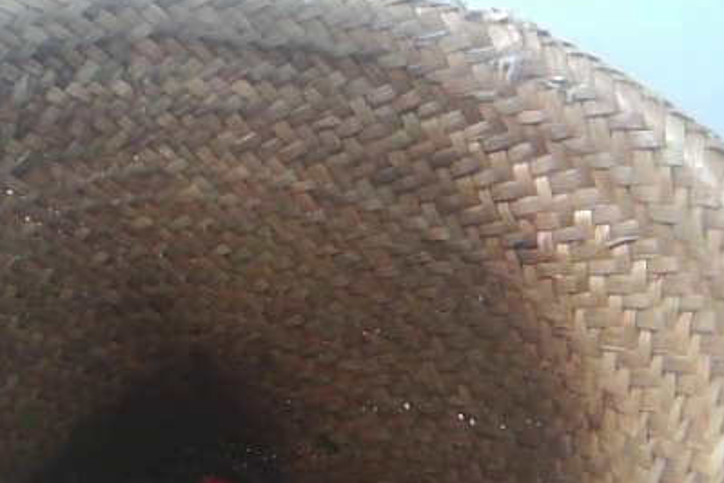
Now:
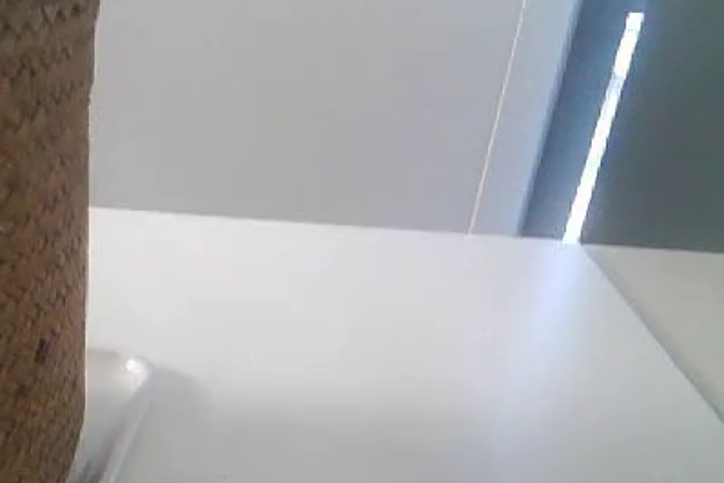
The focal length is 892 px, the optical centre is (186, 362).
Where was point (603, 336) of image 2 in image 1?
out of view
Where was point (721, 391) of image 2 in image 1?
out of view
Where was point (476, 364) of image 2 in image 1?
out of view
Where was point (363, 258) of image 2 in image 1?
out of view
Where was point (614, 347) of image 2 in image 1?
out of view
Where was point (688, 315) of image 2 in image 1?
out of view
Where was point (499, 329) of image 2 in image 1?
out of view
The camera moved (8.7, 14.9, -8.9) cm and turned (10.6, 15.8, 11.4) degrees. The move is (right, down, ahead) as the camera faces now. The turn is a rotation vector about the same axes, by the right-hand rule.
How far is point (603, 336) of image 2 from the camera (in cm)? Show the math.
Same point in image 1: out of view, so can't triangulate
Depth ≈ 57.0 cm
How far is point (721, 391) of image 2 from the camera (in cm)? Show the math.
Same point in image 1: out of view, so can't triangulate
Depth ≈ 52.2 cm
